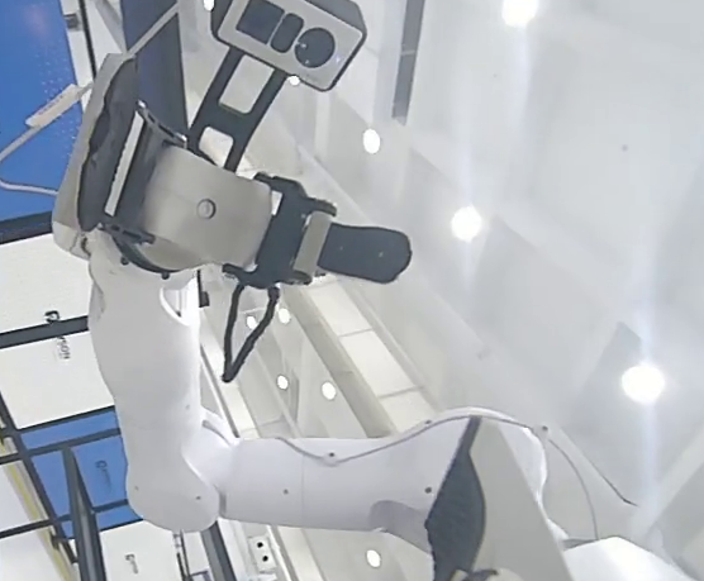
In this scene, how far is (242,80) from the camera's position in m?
0.33

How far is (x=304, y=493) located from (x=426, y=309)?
487.4cm

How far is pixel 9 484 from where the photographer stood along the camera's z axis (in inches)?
122.70

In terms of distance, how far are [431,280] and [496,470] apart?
17.748 ft

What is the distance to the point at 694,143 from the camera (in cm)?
361.8

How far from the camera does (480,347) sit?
16.660ft

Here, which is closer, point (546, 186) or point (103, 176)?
point (103, 176)

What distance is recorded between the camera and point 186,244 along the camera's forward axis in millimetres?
267

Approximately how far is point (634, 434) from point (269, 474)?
13.310ft

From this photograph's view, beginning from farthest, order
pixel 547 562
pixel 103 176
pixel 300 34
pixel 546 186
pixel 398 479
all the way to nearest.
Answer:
pixel 546 186 → pixel 398 479 → pixel 300 34 → pixel 103 176 → pixel 547 562

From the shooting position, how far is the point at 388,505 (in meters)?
0.53

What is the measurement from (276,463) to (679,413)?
384.9cm

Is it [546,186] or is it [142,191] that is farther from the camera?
[546,186]

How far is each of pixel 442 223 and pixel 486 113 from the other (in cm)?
92.6

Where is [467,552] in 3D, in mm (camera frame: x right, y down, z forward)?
(20, 43, 104)

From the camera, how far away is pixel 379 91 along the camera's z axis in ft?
17.74

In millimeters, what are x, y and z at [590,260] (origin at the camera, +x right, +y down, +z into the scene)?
(1363, -154, 4141)

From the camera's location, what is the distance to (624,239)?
4.04 meters

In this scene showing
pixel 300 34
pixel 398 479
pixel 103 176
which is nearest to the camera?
pixel 103 176

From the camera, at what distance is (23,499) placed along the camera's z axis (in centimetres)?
318.9

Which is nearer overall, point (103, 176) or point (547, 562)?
point (547, 562)

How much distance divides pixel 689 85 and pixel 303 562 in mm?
3752

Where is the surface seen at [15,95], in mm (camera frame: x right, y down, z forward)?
(-1398, -864, 2459)
